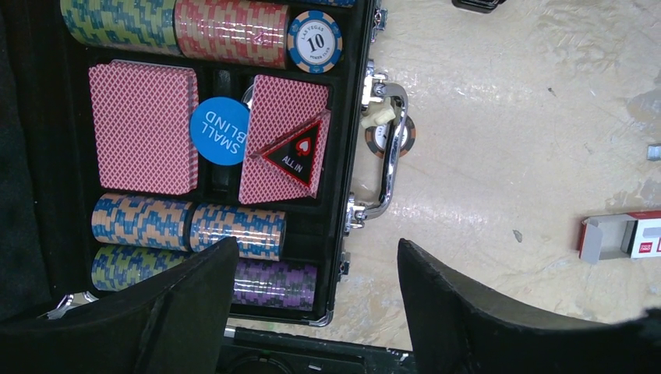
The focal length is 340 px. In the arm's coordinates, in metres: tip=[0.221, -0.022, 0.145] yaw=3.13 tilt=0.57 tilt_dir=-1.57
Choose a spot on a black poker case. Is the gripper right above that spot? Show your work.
Black poker case: pixel (51, 61)
Spot straight below the gripper: (324, 183)
Error right in the image ≈ -0.178 m
Error up in the image ≈ 0.084 m
Image right, in the arm's axes = (cos(yaw), sin(yaw)) = (cos(3.13), sin(3.13)) = (-1.000, 0.012)
Image up, in the arm's axes = (-sin(yaw), cos(yaw)) = (-0.012, -1.000)
Move = error right × image right + error up × image up = -0.178 × (-1.000, 0.012) + 0.084 × (-0.012, -1.000) = (0.177, -0.086) m
Target = tip + move = (0.221, -0.022) + (0.177, -0.086) = (0.398, -0.108) m
Length of the move = √(0.177² + (-0.086)²) = 0.197 m
Lined up (within 0.02 m)? 0.197 ≥ 0.02, so no
